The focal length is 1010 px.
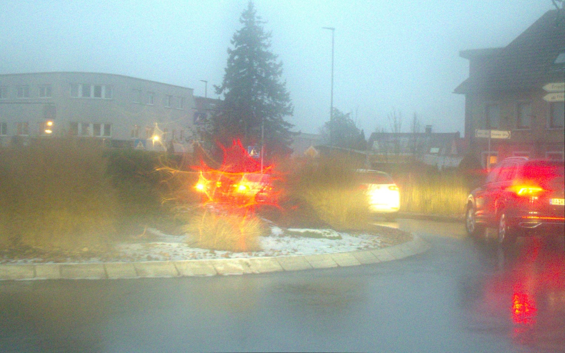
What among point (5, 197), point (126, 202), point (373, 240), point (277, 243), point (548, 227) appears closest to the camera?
point (5, 197)

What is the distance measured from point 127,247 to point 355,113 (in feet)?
130

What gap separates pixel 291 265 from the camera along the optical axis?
42.2 feet

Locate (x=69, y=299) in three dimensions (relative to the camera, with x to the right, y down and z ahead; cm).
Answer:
(-259, 154, 1237)

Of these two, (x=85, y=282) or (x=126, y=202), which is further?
(x=126, y=202)

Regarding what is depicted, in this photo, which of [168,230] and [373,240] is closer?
[168,230]

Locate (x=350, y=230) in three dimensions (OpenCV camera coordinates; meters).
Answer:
(1.24, 1.02, 17.98)

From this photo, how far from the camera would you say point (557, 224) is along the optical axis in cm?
1737

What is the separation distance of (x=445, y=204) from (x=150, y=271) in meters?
21.9

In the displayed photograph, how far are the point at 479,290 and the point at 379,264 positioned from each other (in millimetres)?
19258

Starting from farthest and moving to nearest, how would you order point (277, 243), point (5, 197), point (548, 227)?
point (548, 227) > point (277, 243) > point (5, 197)

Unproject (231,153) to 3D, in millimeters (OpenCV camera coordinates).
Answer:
(-1134, -452, 23303)

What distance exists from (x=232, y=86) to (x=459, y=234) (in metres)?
48.1

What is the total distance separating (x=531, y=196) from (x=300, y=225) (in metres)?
4.34

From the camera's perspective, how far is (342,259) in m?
13.5

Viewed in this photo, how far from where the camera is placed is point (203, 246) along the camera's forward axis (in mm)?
13305

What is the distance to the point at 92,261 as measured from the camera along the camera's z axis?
11920 mm

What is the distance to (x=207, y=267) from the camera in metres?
12.2

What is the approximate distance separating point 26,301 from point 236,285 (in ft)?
8.43

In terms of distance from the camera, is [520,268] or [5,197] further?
[520,268]

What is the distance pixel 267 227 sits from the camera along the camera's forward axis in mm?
13607

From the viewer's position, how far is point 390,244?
51.0ft

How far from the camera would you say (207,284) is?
39.7 ft
